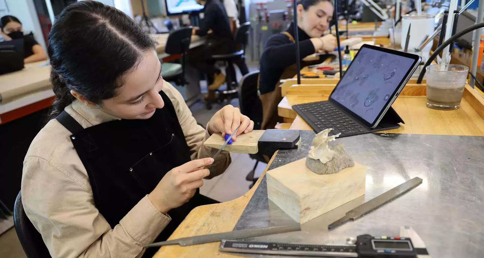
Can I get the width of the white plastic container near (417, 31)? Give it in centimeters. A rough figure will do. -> About 10 cm.
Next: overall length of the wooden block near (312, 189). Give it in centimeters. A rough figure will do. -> Best guess, 14 cm.
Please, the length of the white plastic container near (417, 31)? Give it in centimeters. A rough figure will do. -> It's 14 cm long.
